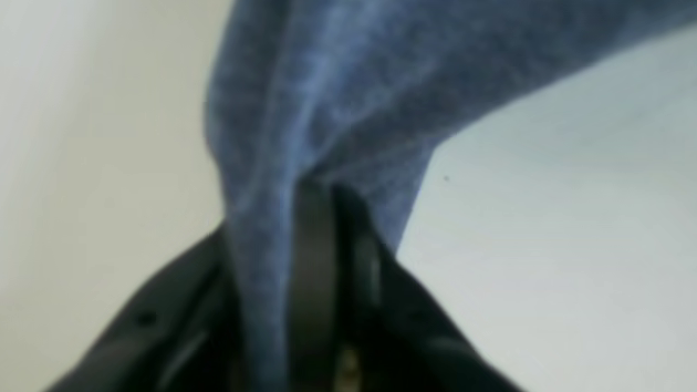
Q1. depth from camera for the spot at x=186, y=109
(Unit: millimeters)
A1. Roughly 164 millimeters from the viewpoint.

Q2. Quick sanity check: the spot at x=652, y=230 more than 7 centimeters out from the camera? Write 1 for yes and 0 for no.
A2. 1

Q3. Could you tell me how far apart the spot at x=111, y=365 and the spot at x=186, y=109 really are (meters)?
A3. Just about 0.103 meters.

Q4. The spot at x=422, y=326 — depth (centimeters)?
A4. Its depth is about 8.5 centimeters.

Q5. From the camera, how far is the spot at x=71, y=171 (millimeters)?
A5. The camera is 174 millimeters from the spot at x=71, y=171.

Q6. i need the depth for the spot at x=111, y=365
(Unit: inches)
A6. Approximately 2.8 inches.

